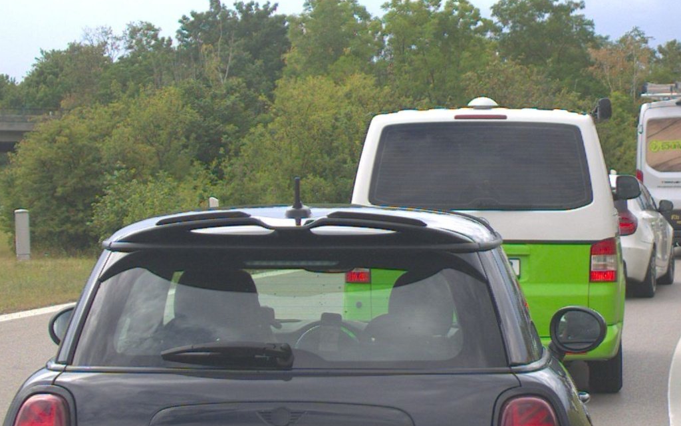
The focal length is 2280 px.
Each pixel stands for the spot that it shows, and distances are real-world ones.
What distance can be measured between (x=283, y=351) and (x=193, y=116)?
61.5m

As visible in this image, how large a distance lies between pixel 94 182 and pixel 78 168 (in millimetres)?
891

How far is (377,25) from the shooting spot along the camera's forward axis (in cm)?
7237

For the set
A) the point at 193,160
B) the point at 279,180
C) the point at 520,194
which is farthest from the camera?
the point at 193,160

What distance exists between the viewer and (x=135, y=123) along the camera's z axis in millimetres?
61587

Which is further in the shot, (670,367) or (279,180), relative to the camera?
(279,180)

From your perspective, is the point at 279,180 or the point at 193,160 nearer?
the point at 279,180

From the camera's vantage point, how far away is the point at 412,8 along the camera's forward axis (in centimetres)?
7275

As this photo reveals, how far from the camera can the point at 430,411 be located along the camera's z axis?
5.92 metres

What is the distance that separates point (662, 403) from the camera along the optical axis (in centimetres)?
1495

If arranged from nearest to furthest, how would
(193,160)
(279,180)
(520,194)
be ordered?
(520,194) < (279,180) < (193,160)

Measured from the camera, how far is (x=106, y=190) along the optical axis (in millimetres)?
61305

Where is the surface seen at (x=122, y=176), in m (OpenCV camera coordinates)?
(-5.78, -0.97, 60.41)

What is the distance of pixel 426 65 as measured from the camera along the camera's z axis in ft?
234

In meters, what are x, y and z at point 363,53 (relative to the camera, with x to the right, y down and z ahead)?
(0.72, -5.01, 72.19)

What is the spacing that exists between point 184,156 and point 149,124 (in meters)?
1.60

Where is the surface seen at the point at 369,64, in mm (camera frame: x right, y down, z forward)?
(924, -4644, 71985)

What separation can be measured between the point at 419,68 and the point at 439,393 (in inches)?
2667

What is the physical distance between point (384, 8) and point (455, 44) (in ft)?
12.1

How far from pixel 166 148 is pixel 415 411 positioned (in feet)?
187

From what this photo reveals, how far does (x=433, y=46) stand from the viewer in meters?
73.2

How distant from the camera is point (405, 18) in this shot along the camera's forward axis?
73.0m

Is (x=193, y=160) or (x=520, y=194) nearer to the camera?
(x=520, y=194)
